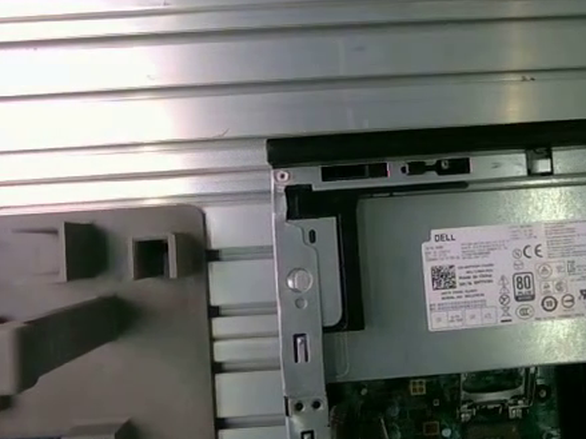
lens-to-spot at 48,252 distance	0.383 meters
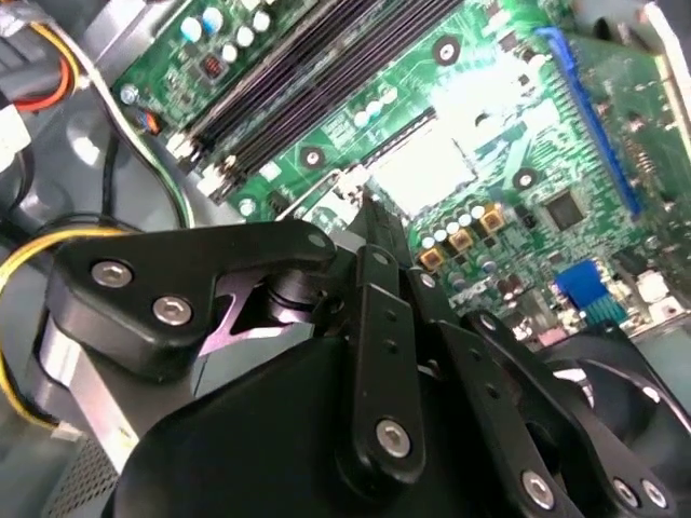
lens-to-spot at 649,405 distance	0.170 meters
